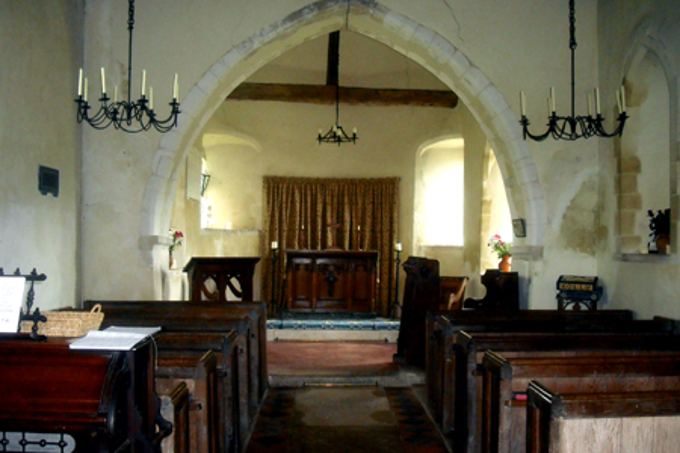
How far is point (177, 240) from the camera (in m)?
7.36
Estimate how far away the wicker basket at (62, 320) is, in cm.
199.2
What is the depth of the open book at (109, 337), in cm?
183.9
